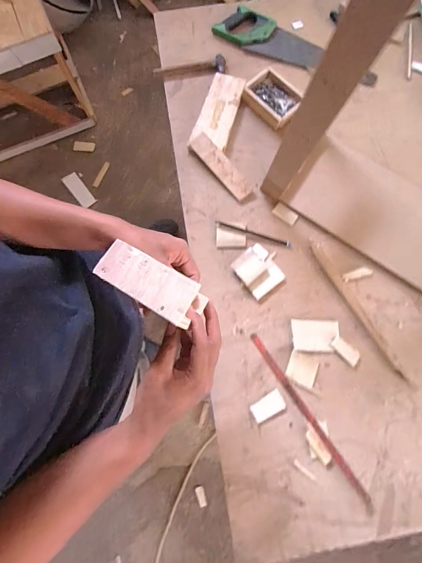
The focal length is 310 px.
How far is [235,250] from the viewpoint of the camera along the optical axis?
2.132ft

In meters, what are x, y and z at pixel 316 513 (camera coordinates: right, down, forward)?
(0.173, 0.360, 0.633)

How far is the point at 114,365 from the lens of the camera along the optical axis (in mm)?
482

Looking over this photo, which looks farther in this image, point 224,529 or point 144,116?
point 144,116

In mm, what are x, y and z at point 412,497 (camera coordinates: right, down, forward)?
(337, 338, 640)

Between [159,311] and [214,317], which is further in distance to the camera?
[214,317]

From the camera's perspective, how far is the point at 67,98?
1389 mm

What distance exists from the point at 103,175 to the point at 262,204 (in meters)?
1.126

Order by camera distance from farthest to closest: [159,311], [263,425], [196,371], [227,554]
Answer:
[227,554] → [263,425] → [196,371] → [159,311]

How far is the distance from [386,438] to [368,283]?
0.266 metres

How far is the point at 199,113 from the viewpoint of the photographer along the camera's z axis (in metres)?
0.667

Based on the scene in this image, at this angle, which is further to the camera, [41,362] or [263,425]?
[263,425]

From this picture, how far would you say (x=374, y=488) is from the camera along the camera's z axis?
63.3 centimetres

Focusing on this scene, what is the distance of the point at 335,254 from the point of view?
0.657 metres

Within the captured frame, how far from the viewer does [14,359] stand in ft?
1.017

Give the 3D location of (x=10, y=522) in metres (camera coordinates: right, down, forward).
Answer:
(-0.201, 0.226, 0.372)

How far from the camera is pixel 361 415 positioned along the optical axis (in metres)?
0.639

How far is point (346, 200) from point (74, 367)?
60.0 cm

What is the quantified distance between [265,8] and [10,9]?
0.954 m

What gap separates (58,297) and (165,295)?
0.141 m

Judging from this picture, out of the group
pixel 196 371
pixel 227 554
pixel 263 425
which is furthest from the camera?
pixel 227 554

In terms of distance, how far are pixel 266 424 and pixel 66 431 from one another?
356 mm

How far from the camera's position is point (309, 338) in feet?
2.115
